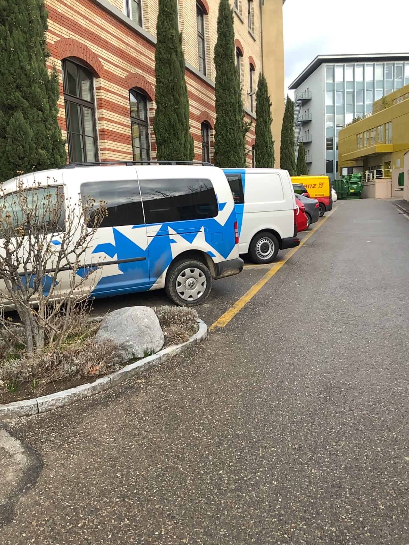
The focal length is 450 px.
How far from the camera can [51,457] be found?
8.70 ft

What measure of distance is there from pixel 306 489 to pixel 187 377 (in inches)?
62.3

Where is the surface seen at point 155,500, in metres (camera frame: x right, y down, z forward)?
(-0.24, 1.17, 2.27)

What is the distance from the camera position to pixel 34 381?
3.40 m

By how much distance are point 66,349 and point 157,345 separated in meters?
0.82

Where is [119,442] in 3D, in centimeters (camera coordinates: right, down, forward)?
(-52, 109, 279)

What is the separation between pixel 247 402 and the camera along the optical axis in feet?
10.7

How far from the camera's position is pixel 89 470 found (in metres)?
2.52

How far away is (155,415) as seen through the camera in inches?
123

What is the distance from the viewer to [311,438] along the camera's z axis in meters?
2.78

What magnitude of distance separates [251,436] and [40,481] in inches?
48.8

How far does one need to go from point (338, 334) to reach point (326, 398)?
1253 millimetres

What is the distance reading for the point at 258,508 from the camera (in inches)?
86.3

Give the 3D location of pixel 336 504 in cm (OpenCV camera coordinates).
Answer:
(65, 116, 221)

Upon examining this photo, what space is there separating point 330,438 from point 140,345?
1817 mm

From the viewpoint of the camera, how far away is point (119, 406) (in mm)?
3262

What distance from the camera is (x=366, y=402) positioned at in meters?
3.18
